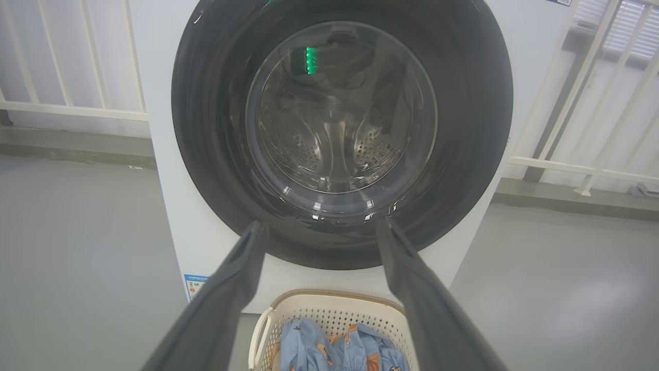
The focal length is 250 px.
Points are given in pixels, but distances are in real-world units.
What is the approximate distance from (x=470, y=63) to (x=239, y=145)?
0.346 metres

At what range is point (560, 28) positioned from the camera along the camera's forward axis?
1.095 feet

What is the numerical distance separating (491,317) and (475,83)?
659 mm

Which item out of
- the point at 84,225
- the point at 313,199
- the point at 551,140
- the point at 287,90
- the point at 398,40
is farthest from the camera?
the point at 551,140

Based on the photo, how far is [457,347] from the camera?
56 mm

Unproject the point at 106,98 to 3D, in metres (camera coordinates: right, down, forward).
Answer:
(-1.087, -0.492, 1.188)

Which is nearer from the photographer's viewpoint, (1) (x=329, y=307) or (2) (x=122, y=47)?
(1) (x=329, y=307)

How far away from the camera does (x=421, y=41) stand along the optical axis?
319mm

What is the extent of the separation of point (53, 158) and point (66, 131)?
210 millimetres

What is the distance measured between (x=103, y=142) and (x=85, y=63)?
14.82 inches

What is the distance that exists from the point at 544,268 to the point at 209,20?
1216 mm

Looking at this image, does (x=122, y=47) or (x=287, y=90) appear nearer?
(x=287, y=90)

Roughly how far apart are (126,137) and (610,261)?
2.383 m

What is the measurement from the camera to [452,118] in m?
0.365

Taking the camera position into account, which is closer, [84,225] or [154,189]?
[84,225]

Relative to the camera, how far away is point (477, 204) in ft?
1.533

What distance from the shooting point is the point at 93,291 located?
612 mm

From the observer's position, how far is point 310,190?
482 millimetres

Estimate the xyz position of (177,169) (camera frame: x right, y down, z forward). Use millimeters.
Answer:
(-251, -49, 416)

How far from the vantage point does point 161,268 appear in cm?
70.4

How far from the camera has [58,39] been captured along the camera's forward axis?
3.426 ft

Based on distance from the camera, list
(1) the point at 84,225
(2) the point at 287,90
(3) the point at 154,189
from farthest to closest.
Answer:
(3) the point at 154,189 → (1) the point at 84,225 → (2) the point at 287,90

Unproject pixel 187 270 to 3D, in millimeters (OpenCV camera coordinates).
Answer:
(-295, 147, 521)
